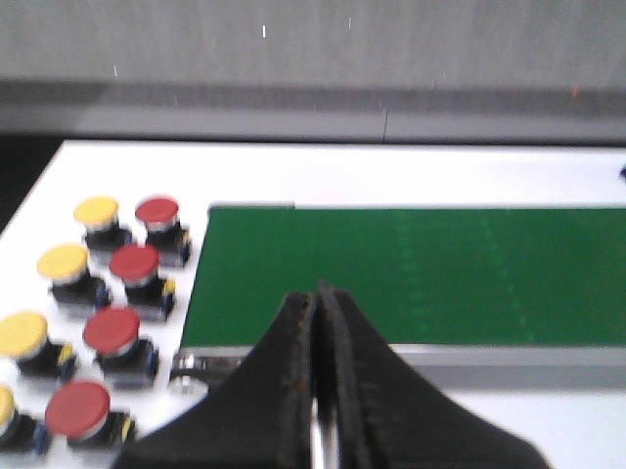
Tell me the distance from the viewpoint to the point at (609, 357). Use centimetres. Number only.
34.0
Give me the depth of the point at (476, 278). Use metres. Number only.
0.381
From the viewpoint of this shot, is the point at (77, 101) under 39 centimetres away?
No.
